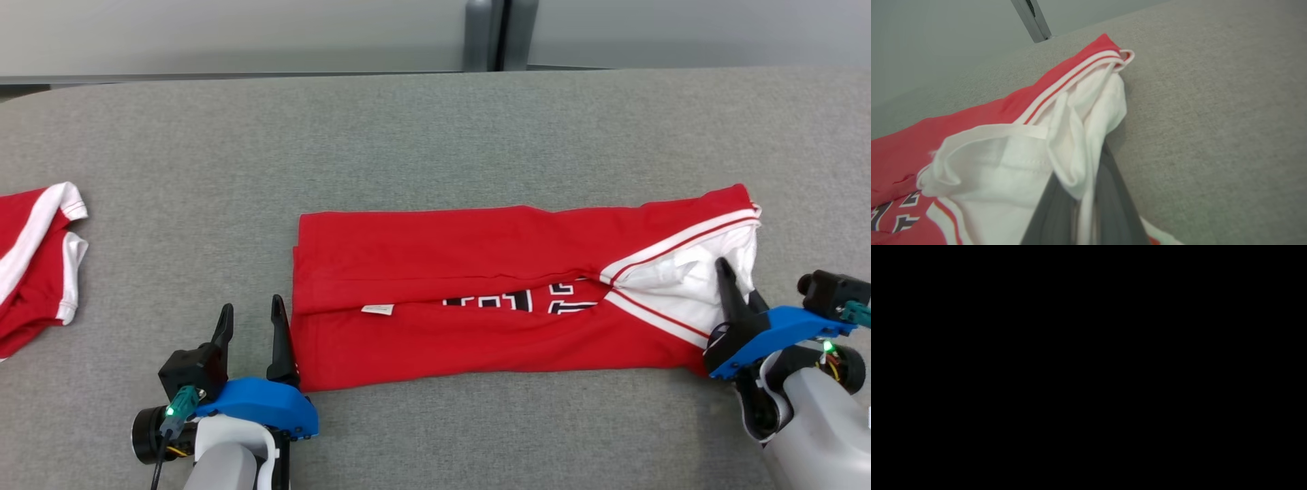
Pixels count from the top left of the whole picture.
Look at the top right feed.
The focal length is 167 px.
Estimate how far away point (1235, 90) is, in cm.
11.5
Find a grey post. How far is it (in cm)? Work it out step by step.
Location: (1031, 17)
Endpoints: (1023, 23), (1041, 12)
Size in pixels = sqrt((1041 - 1023)^2 + (23 - 12)^2) = 21 px
True size: about 6.5 cm
Distance = focal length * true size / size in pixels = 167 * 6.5 / 21 = 51.7 cm
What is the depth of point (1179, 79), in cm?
13.3
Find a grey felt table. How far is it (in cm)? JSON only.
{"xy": [1211, 102], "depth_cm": 11.4}
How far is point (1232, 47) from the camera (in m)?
0.142
